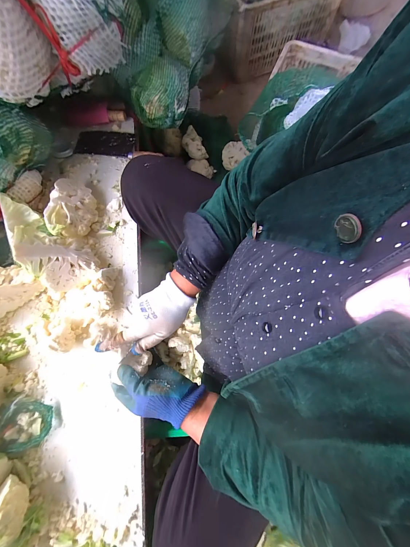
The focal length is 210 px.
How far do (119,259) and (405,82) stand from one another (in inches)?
21.48

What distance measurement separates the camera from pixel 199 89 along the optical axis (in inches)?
44.53

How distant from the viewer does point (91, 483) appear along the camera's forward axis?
17.54 inches

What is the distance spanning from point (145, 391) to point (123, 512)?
1.116ft

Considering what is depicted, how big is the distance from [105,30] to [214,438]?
28.12 inches

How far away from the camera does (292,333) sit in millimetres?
216

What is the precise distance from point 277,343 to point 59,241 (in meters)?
0.514

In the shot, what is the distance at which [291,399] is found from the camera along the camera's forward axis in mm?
205

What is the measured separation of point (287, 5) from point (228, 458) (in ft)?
6.596

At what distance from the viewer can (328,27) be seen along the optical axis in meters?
1.303

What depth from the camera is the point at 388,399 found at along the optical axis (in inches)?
6.00

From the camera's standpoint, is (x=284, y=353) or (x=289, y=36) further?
(x=289, y=36)

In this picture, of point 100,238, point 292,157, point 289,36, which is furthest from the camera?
point 289,36

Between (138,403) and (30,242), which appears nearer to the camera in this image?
(138,403)

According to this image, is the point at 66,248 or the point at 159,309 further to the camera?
the point at 66,248

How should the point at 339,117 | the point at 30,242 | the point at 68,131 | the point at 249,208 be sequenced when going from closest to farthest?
the point at 339,117 → the point at 249,208 → the point at 30,242 → the point at 68,131

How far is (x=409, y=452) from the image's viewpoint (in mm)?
148

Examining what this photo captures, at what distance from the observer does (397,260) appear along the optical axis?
6.19 inches

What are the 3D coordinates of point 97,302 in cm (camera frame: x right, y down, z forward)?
(-24.9, 6.8, 47.7)

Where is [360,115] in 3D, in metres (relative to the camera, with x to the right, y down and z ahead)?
(0.125, -0.127, 0.176)

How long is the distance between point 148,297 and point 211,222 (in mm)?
176

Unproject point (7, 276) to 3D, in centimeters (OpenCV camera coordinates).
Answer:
(-46.2, 1.0, 47.8)

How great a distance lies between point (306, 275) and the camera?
0.676 ft
